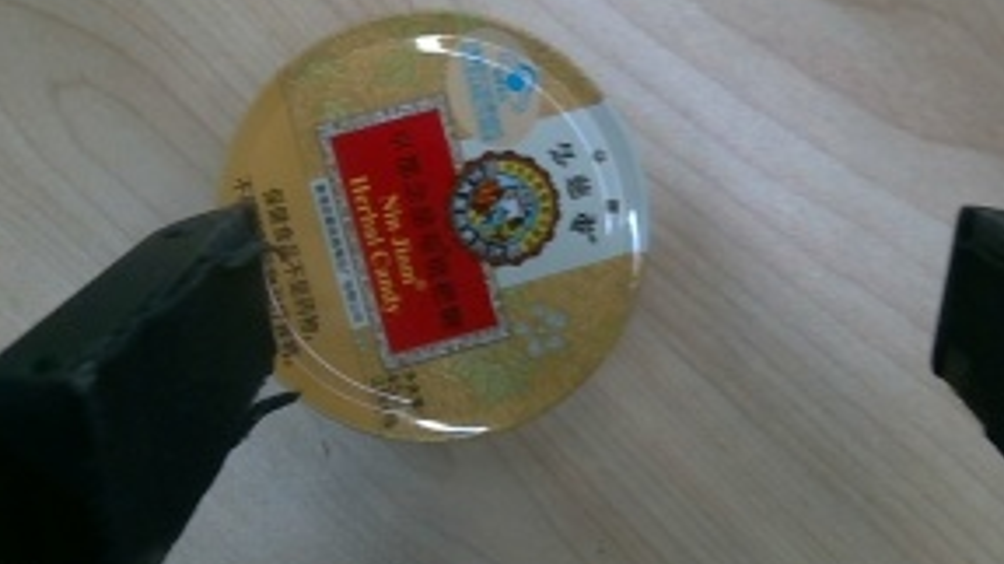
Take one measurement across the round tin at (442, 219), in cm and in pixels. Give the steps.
True span: about 6.6 cm
Edge pixels: (382, 23), (505, 425)
Span in the image = sqrt((505 - 382)^2 + (425 - 23)^2) = 420 px
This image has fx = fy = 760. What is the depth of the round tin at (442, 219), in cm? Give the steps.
Depth = focal length * true span / span in the image = 760 * 6.6 / 420 = 11.9 cm
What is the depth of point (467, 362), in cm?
12.1
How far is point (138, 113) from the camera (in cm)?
13.9
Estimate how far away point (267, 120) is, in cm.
11.9
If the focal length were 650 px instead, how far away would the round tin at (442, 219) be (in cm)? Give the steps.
Depth = focal length * true span / span in the image = 650 * 6.6 / 420 = 10.2 cm
